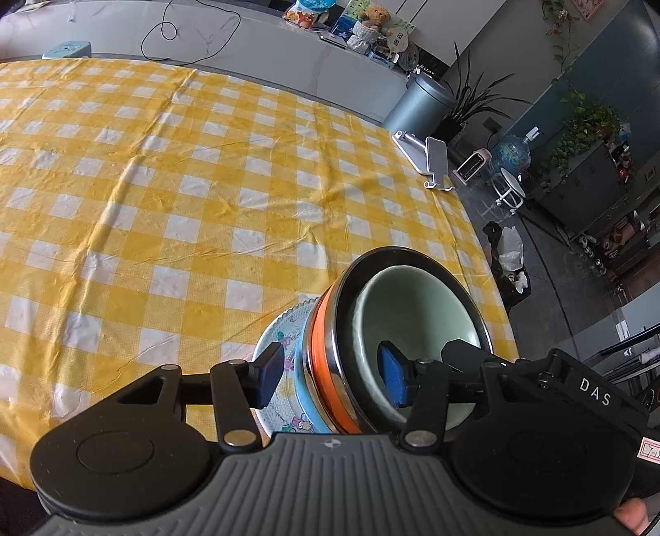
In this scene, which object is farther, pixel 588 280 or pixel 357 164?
pixel 588 280

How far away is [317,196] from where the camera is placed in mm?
363

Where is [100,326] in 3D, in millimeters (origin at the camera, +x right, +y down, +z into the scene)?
(-173, 39, 180)

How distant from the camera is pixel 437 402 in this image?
75mm

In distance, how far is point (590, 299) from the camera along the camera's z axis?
224.2cm

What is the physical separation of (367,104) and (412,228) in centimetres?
140.4

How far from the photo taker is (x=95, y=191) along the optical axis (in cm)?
22.7

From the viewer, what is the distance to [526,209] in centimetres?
224.8

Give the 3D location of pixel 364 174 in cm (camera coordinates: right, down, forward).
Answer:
(4.9, -15.0, 44.0)

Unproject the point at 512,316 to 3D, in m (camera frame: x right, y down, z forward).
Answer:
(0.851, 0.192, 1.257)

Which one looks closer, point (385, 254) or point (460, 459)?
point (460, 459)

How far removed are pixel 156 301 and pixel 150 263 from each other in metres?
0.04

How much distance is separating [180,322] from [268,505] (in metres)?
0.20

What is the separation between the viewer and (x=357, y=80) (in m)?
1.38

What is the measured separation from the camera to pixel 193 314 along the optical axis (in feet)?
0.74

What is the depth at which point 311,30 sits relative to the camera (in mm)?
1209

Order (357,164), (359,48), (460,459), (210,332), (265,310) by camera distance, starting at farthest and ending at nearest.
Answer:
(359,48) > (357,164) > (265,310) > (210,332) > (460,459)

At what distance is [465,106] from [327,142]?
5.378 ft

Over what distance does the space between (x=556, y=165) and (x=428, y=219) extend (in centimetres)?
245.9

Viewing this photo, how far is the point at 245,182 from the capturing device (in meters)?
0.32

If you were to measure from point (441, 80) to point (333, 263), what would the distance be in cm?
188.6

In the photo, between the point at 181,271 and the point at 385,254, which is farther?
the point at 181,271

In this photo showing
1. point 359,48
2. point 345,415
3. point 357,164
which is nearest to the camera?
point 345,415
